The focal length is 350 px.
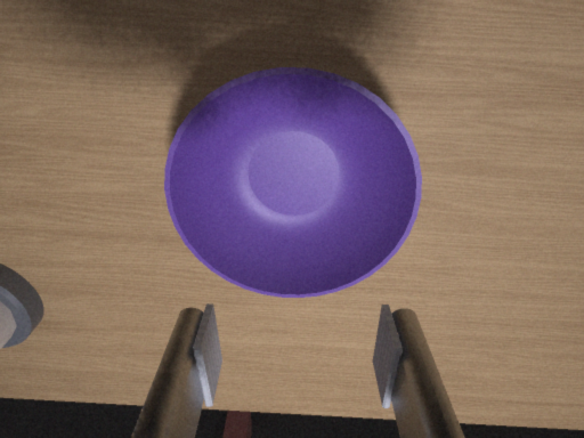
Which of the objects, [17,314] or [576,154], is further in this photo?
[17,314]

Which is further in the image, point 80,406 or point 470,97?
point 80,406

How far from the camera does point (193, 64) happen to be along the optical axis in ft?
0.670

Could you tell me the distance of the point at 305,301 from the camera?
297mm

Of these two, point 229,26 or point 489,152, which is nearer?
point 229,26

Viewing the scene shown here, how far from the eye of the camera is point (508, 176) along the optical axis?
0.234 metres

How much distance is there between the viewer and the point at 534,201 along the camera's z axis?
0.243m

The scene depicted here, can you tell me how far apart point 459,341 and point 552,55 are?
0.770 ft

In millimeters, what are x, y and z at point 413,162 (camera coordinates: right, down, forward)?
(64, -30, 186)

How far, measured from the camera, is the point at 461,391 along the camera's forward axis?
355mm

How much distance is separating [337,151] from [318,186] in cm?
2.7

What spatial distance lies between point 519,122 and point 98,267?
31.8 cm

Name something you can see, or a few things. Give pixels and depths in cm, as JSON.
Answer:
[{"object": "bowl", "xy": [292, 183], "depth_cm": 23.7}]

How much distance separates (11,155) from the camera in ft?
0.777

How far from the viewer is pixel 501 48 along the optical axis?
196mm

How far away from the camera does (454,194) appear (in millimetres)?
242

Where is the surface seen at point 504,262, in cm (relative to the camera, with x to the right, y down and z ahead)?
(16.3, 3.4, 27.1)

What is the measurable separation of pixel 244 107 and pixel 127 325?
0.234 m
